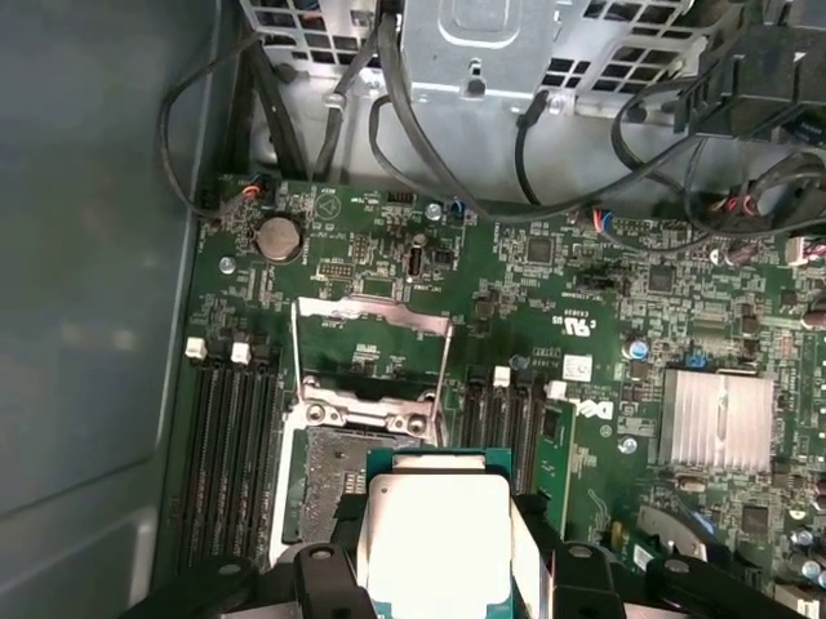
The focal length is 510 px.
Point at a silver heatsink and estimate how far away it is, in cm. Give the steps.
Location: (715, 413)
Edges: (662, 416), (772, 426)
Apparent size = √((772 - 662)² + (426 - 416)²) = 110 px
Real size ≈ 4.6 cm
Depth = focal length × real size / apparent size = 510 × 4.6 / 110 = 21.3 cm
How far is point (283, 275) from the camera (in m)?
0.243
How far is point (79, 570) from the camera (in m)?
0.187
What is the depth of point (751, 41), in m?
0.170
